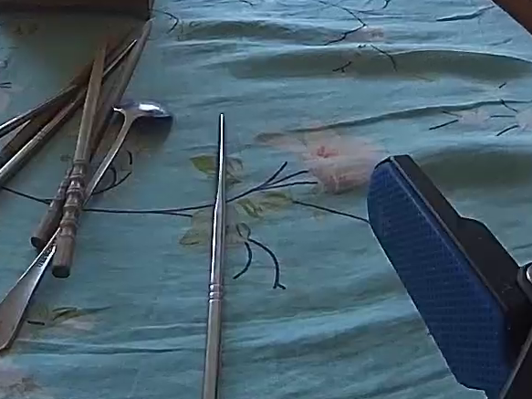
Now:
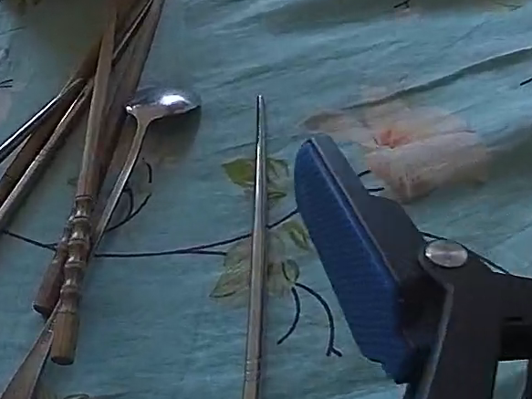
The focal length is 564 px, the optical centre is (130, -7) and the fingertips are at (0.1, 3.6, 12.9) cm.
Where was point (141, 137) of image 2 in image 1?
[126, 131]
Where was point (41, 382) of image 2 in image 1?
[34, 297]
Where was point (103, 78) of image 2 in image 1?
[95, 88]
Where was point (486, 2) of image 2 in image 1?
[408, 74]
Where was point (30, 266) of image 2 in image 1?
[26, 213]
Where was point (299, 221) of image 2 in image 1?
[251, 199]
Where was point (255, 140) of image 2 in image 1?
[218, 144]
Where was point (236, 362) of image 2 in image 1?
[201, 289]
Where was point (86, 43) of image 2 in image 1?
[78, 64]
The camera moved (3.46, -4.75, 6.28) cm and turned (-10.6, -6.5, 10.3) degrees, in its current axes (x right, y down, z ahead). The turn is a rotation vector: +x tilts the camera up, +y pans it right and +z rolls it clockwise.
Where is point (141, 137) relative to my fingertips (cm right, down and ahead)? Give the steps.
Same point in image 1: (126, 131)
Lens distortion: small
Corrected for the turn = (126, 131) rotated by (10.6, 6.5, -10.3) degrees = (204, 18)
Disparity in y = 18 − 137 = -119 px
Pixels from centre = 18 − (-7) = 25 px
Depth = (focal length × move down − pixels from centre × move ahead) ÷ disparity = (564 × (-4.75) − 25 × 6.28) ÷ (-119) = (-2679 − 157) ÷ (-119) = -2836 ÷ (-119) = 23.8 cm
Right of the camera ≈ 0.5 cm
Down from the camera ≈ 6.3 cm
Offset = (right, down, depth) − fingertips = (0.5, 6.3, 23.8) − (0.1, 3.6, 12.9) = (0.4, 2.7, 10.9) cm
Is that point where the fingertips would close? no
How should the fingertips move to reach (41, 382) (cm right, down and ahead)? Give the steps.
Same point in image 1: (34, 297)
Lens distortion: too large to triangulate
Depth ≈ 15.7 cm
Right of the camera ≈ -3.0 cm
Down from the camera ≈ 13.3 cm
Offset = (right, down, depth) − fingertips = (-3.0, 13.3, 15.7) − (0.1, 3.6, 12.9) = (-3.1, 9.7, 2.8) cm
Is that point where the fingertips would close? no
